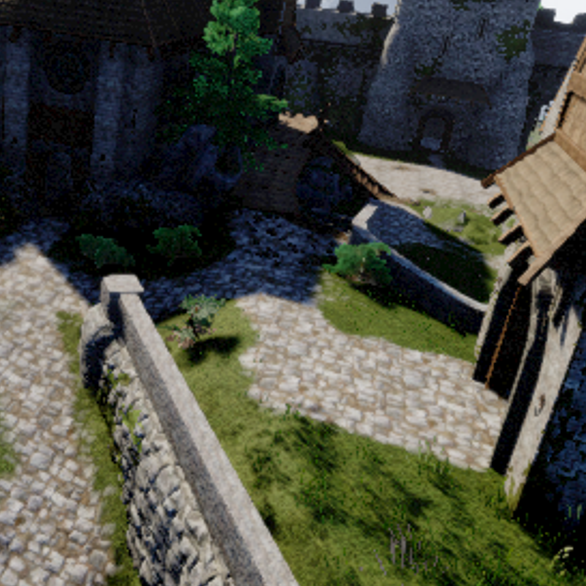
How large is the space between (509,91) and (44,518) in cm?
5221

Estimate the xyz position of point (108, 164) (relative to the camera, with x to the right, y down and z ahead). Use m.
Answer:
(-7.04, -4.92, 24.95)

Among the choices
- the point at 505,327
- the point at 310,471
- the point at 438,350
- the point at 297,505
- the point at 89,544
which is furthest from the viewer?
the point at 438,350

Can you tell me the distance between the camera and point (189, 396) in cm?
1531

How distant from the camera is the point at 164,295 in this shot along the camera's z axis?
851 inches

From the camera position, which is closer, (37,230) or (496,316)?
(496,316)

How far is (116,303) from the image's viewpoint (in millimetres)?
18769

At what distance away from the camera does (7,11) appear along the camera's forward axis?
2293 cm

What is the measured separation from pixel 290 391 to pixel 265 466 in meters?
2.43

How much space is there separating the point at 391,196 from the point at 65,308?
24.1 m

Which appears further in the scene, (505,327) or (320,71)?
(320,71)

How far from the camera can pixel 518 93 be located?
58061 millimetres

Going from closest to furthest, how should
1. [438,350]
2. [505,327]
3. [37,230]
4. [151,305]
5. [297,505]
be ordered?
1. [297,505]
2. [505,327]
3. [438,350]
4. [151,305]
5. [37,230]

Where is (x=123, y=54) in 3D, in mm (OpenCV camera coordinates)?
(-6055, -8582, 23159)

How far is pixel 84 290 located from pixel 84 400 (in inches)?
185

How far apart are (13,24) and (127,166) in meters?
6.77

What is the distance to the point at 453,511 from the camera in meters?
14.0

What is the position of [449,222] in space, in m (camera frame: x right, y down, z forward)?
(7.23, -3.72, 35.89)

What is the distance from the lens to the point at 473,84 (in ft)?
190

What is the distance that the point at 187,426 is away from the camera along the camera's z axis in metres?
14.4

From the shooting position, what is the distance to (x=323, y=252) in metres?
24.3

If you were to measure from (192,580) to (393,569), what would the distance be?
3509 millimetres

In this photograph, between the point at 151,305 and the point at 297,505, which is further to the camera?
the point at 151,305
